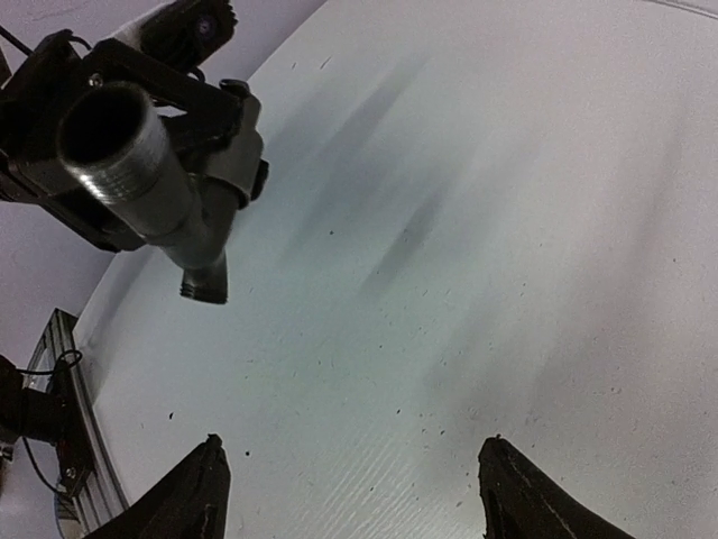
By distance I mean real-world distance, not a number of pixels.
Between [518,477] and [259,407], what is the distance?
0.227 m

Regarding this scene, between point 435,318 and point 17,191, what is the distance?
24.2 centimetres

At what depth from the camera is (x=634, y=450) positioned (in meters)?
0.144

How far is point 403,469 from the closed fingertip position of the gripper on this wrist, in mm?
127

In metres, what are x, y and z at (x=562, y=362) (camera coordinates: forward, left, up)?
(0.183, -0.114, -0.049)

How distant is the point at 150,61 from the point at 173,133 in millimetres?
43

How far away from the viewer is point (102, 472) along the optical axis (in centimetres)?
31.5

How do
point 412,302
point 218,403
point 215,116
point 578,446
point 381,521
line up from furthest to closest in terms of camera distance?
point 218,403
point 412,302
point 381,521
point 578,446
point 215,116

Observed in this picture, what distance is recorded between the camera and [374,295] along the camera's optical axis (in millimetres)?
260

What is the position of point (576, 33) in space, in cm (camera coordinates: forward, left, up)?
(26.9, -20.8, 21.9)

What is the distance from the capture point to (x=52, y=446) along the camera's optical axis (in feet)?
1.246

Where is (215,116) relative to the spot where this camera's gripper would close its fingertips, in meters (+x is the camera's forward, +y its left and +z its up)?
(0.017, 0.045, 0.100)

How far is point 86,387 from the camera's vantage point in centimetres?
40.6

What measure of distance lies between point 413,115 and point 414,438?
0.258m

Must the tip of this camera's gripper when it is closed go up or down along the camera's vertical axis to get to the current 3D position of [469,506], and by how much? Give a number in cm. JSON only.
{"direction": "down", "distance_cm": 7.5}

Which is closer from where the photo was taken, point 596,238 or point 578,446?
point 578,446

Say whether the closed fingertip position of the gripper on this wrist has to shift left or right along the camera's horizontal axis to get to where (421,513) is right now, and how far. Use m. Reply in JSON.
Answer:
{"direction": "right", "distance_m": 0.037}

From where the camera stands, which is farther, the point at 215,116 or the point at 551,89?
the point at 551,89

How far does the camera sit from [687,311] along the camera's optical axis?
0.510ft

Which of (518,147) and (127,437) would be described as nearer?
(518,147)

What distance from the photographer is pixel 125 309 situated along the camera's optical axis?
424 millimetres

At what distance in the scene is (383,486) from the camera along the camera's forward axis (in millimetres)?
201

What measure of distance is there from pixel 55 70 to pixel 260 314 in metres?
0.231

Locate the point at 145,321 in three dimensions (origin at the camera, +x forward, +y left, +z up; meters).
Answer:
(0.387, 0.229, -0.057)

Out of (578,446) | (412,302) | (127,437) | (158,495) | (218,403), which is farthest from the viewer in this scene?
(127,437)

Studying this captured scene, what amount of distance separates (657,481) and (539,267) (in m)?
0.141

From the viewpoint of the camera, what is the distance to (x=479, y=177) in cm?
25.9
